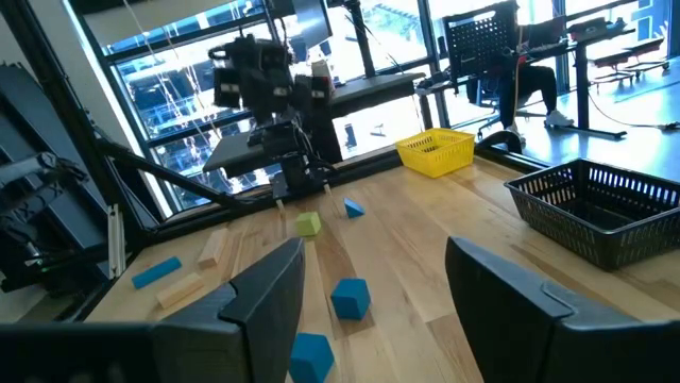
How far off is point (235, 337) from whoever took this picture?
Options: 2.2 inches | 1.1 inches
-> 2.2 inches
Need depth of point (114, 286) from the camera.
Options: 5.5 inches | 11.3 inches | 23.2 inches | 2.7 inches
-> 23.2 inches
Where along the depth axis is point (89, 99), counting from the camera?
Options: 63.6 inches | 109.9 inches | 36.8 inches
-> 109.9 inches
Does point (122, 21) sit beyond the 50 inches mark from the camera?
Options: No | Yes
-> Yes
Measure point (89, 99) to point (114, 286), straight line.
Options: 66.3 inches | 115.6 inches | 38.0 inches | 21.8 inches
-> 115.6 inches
